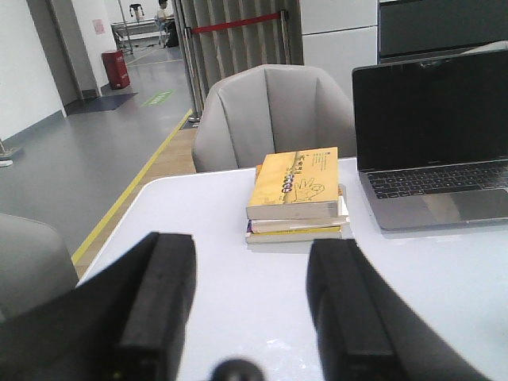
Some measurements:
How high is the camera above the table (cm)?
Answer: It's 37.4 cm up.
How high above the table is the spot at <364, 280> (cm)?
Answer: Its height is 30.9 cm.
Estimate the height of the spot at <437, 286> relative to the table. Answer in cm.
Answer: Its height is 0.0 cm.
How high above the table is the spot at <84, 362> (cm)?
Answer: It's 32.2 cm up.
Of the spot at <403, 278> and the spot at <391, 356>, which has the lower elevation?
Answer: The spot at <403, 278> is lower.
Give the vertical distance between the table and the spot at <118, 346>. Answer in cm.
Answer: Its height is 31.6 cm.
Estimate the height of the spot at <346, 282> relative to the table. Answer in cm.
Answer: Its height is 31.0 cm.
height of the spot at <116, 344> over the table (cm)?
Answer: Its height is 31.6 cm.
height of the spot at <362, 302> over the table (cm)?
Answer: Its height is 31.1 cm.
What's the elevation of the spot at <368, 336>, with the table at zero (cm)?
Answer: It's 31.2 cm up.
